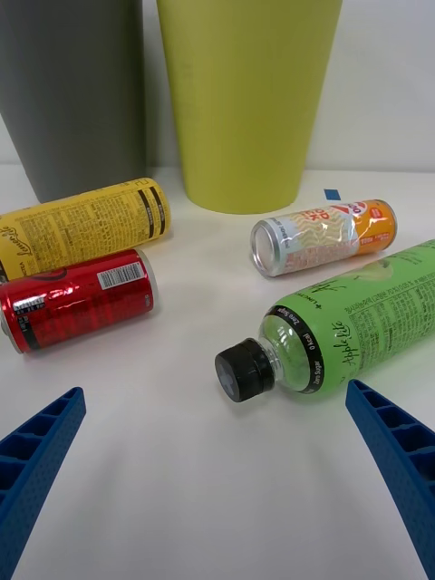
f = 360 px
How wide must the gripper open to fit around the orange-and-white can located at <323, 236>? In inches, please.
2.0

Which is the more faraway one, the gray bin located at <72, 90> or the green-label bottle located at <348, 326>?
gray bin

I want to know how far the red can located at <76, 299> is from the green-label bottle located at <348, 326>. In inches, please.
7.0

